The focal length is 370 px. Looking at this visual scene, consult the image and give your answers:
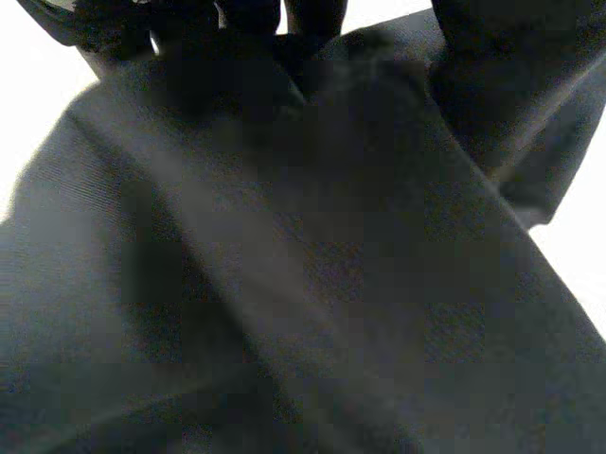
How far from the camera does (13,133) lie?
544 mm

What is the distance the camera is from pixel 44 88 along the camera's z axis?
0.553 m

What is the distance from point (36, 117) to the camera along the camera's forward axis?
0.553 metres

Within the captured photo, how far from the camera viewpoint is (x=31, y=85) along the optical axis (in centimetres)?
54.5

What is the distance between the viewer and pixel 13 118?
1.779 feet
